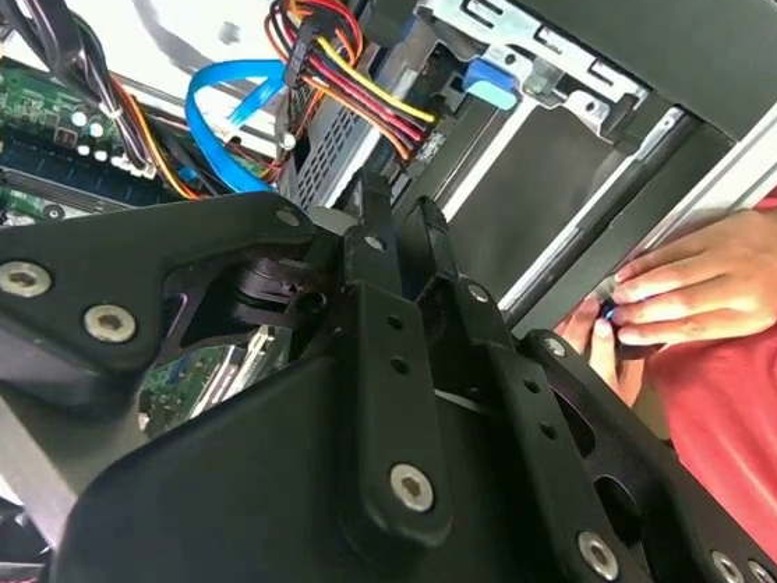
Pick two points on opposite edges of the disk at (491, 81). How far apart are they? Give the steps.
Physical size ≈ 1.2 cm
Edge pixels: (483, 100), (499, 66)
Apparent size = sqrt((499 - 483)^2 + (100 - 66)^2) = 38 px
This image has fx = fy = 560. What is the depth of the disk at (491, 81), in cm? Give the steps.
Depth = focal length * physical size / apparent size = 560 * 1.2 / 38 = 17.7 cm
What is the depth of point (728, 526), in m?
0.09
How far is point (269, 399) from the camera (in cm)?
7.8
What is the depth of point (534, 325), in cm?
22.4
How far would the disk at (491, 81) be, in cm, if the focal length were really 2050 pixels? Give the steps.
Depth = focal length * physical size / apparent size = 2050 * 1.2 / 38 = 64.7 cm
